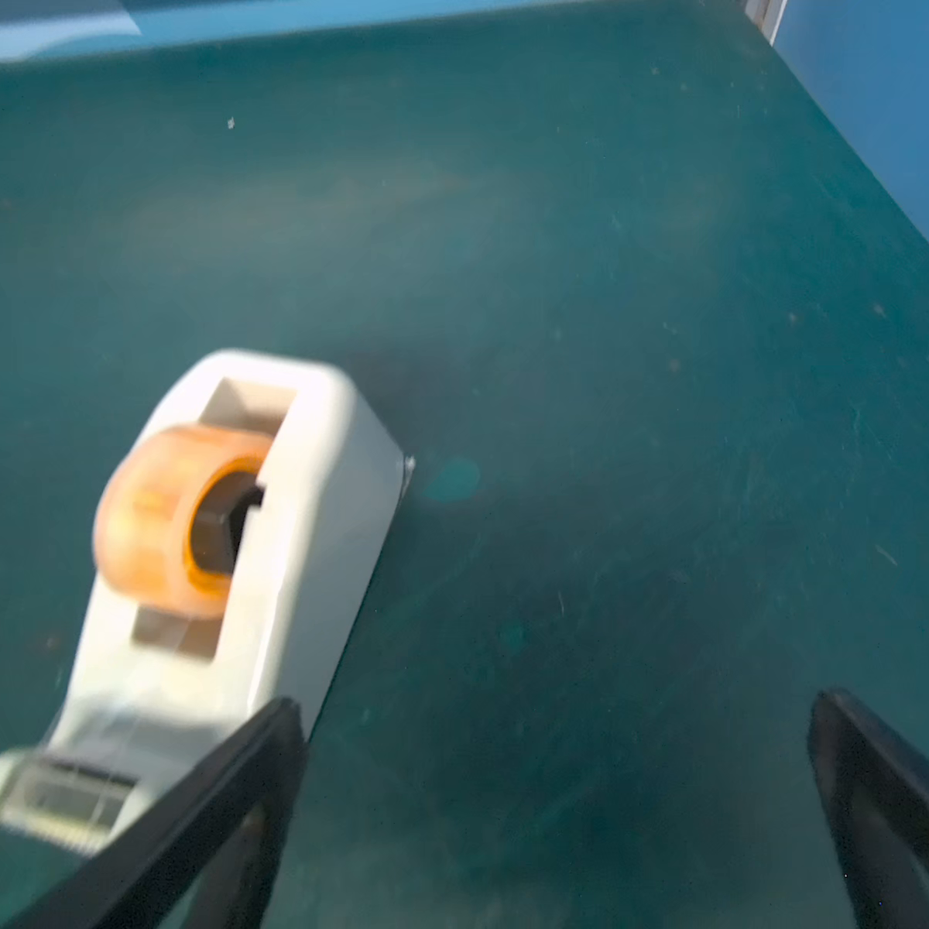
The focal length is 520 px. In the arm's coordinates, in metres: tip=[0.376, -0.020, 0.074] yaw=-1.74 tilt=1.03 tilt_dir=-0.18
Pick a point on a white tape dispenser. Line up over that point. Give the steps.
White tape dispenser: at (220, 594)
Going straight down, the gripper lands at: (535, 770)
Gap right in the image ≈ -0.078 m
Gap up in the image ≈ 0.031 m
Image right, in the arm's axes = (cos(yaw), sin(yaw)) = (cos(-1.74), sin(-1.74)) = (-0.168, -0.986)
Image up, in the arm's axes = (-sin(yaw), cos(yaw)) = (0.986, -0.168)
Move = gap right × image right + gap up × image up = -0.078 × (-0.168, -0.986) + 0.031 × (0.986, -0.168) = (0.044, 0.072) m
Goal = tip + move = (0.376, -0.020) + (0.044, 0.072) = (0.420, 0.052) m
Length of the move = √(0.044² + 0.072²) = 0.084 m
Lined up already (within 0.02 m)? 0.084 ≥ 0.02, so no
